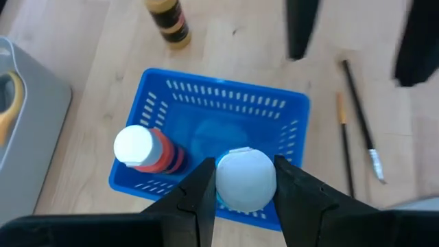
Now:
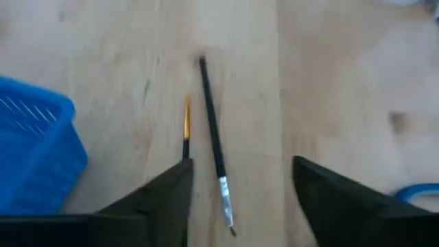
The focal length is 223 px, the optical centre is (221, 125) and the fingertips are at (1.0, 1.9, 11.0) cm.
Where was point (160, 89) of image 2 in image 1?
[317, 87]
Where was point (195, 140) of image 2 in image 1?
[348, 123]
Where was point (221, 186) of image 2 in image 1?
[371, 154]
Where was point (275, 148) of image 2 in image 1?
[406, 128]
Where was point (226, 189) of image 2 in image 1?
[374, 155]
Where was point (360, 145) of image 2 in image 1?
out of view
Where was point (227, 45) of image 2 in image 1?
[360, 47]
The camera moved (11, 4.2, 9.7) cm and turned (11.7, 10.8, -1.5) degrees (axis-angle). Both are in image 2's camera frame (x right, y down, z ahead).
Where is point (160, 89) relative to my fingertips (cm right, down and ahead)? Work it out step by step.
Match in image 1: (317, 87)
Lens distortion: small
With the camera's turn undone = (317, 87) rotated by (-11.7, -10.8, 1.5) degrees = (270, 136)
Parallax in x = 270 - 160 = 110 px
Pixels from centre = 270 - 221 = 49 px
Depth = (focal length * move right - pixels from centre * move ahead) / parallax = (223 * 11 - 49 * 9.7) / 110 = (2453 - 475.3) / 110 = 1977.7 / 110 = 18.0 cm
Right of the camera = (x - centre x) * depth / focal length = (160 - 221) * 18.0 / 223 = -4.9 cm
Down from the camera = (y - centre y) * depth / focal length = (89 - 125) * 18.0 / 223 = -2.9 cm
From the fingertips = (right, down, depth) - fingertips = (-4.9, -2.9, 18.0) - (1.0, 1.9, 11.0) = (-5.9, -4.8, 7.0) cm
Between the fingers? no
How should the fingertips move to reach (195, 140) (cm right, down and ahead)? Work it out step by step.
Match in image 1: (348, 123)
Lens distortion: small
With the camera's turn undone = (348, 123) rotated by (-11.7, -10.8, 1.5) degrees = (298, 170)
Parallax in x = 298 - 195 = 103 px
Pixels from centre = 298 - 221 = 77 px
Depth = (focal length * move right - pixels from centre * move ahead) / parallax = (223 * 11 - 77 * 9.7) / 103 = (2453 - 746.9) / 103 = 1706.1 / 103 = 16.6 cm
Right of the camera = (x - centre x) * depth / focal length = (195 - 221) * 16.6 / 223 = -1.9 cm
Down from the camera = (y - centre y) * depth / focal length = (140 - 125) * 16.6 / 223 = 1.1 cm
From the fingertips = (right, down, depth) - fingertips = (-1.9, 1.1, 16.6) - (1.0, 1.9, 11.0) = (-2.9, -0.8, 5.6) cm
Between the fingers? no
